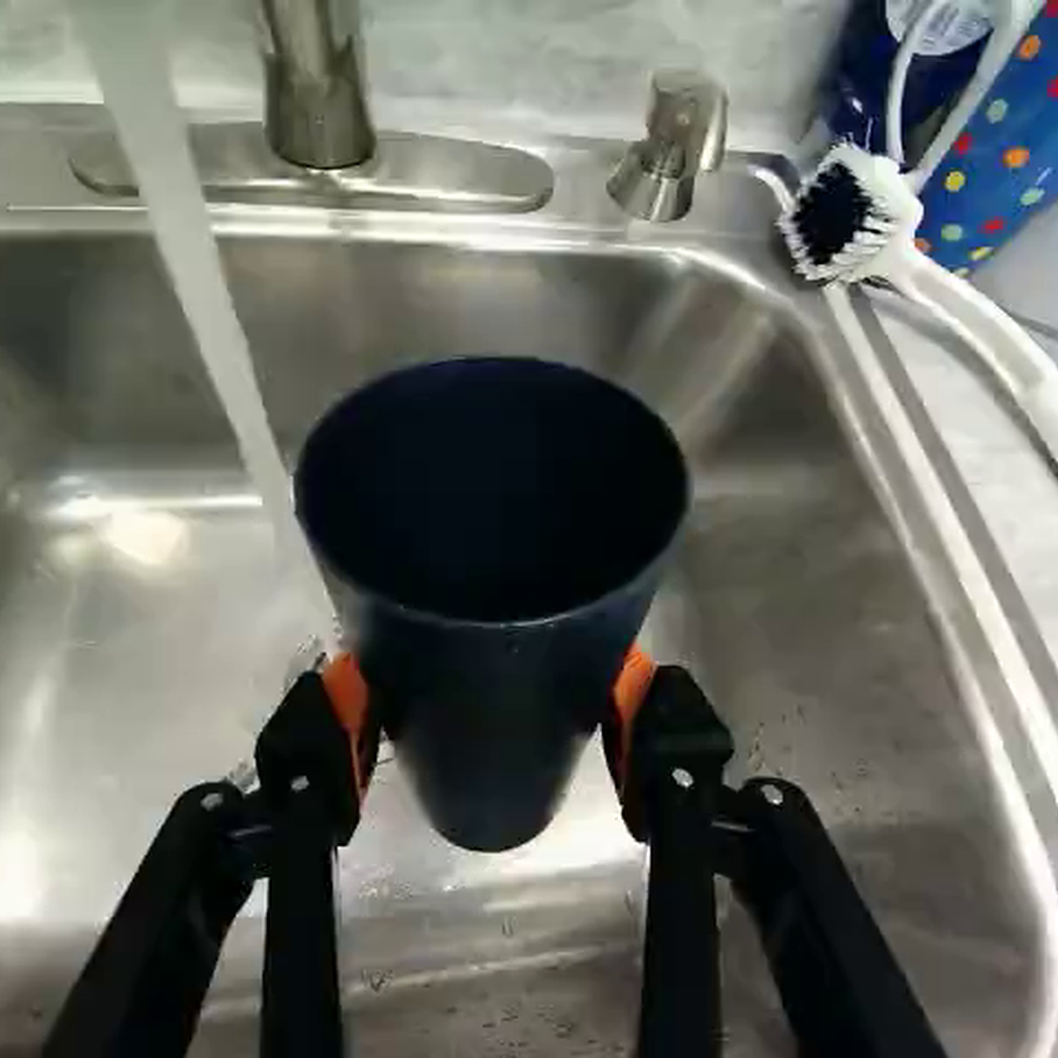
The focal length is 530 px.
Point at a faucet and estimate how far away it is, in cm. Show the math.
Pixel: (318, 89)
Edge pixels: (265, 87), (361, 81)
Size in the image = √((361 - 265)² + (87 - 81)²) = 96 px
Actual size ≈ 4.5 cm
Depth = focal length · actual size / size in the image = 530 · 4.5 / 96 = 24.8 cm
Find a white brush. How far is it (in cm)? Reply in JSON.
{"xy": [997, 331], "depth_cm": 28.0}
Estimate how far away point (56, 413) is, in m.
0.351
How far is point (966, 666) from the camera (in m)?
0.226
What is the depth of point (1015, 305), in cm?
31.5
